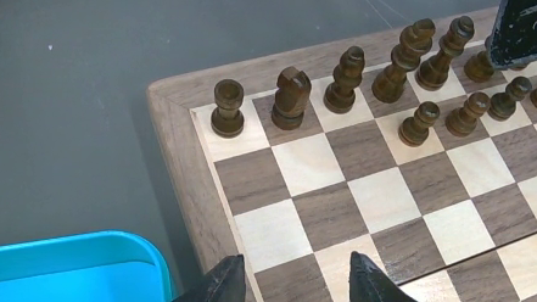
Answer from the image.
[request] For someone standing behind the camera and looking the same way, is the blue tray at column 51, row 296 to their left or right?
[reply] Left
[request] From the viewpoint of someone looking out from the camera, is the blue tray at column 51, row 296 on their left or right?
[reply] Left
